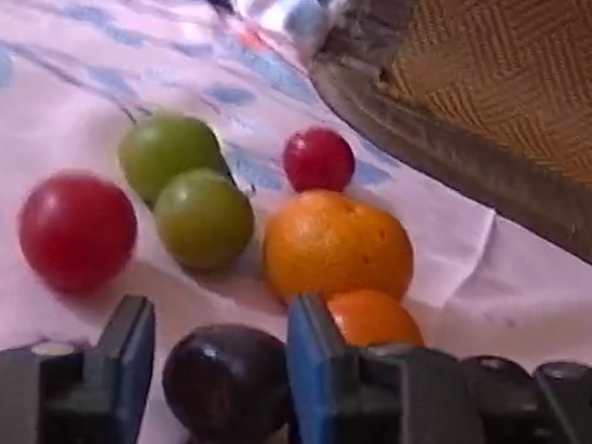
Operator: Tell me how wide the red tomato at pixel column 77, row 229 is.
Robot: 2.9 centimetres.
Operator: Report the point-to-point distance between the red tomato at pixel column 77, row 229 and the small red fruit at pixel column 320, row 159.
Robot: 11.0 centimetres.
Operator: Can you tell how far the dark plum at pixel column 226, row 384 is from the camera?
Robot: 15.9 centimetres.
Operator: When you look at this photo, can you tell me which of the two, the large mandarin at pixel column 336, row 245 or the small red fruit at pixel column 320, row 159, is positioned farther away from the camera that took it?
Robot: The small red fruit.
